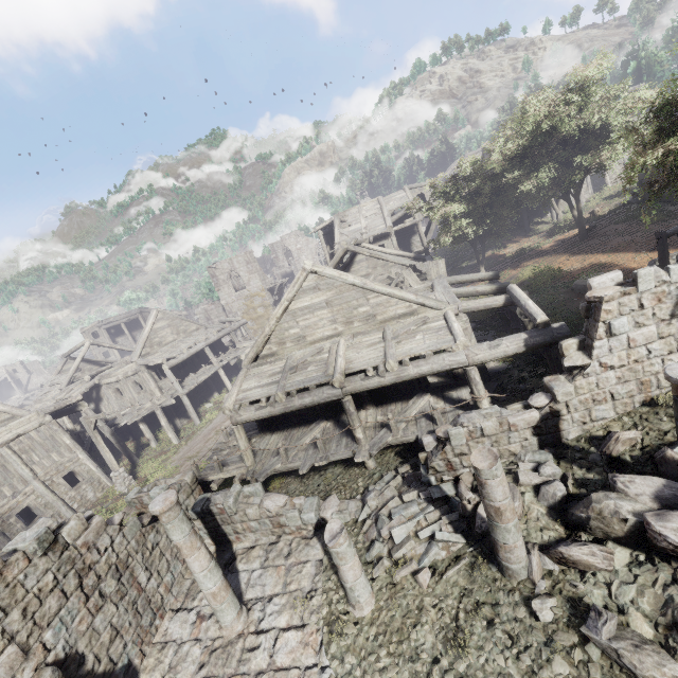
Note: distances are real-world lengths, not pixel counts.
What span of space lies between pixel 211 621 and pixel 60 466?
49.5 ft

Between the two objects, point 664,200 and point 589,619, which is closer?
point 589,619

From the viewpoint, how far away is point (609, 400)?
824 centimetres

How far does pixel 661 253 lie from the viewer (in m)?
11.6

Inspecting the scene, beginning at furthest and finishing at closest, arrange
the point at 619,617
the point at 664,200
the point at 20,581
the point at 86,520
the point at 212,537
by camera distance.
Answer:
the point at 664,200 → the point at 212,537 → the point at 86,520 → the point at 20,581 → the point at 619,617

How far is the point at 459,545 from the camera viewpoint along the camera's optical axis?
788 cm

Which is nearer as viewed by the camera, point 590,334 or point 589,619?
point 589,619

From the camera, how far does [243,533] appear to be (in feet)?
36.1

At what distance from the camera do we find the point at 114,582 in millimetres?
8453

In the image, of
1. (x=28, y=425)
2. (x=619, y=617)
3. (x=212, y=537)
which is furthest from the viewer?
(x=28, y=425)

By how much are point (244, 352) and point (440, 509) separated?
14.0 metres

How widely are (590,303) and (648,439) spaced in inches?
126

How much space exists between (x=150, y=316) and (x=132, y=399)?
6.90 meters

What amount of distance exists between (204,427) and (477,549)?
2039 cm

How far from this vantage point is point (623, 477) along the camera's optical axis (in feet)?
21.9

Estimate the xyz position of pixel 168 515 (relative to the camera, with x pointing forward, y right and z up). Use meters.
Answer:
(7.51, -3.77, -3.91)

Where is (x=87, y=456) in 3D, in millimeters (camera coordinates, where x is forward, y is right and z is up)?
(19703, -14623, -6804)

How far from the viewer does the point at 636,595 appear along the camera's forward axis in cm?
551

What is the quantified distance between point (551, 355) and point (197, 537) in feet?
35.1

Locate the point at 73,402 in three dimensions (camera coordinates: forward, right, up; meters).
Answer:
(19.88, -15.56, -3.70)

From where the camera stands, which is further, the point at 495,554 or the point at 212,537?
the point at 212,537

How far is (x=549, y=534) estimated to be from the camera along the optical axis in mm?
7043

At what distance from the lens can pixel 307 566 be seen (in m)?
9.47
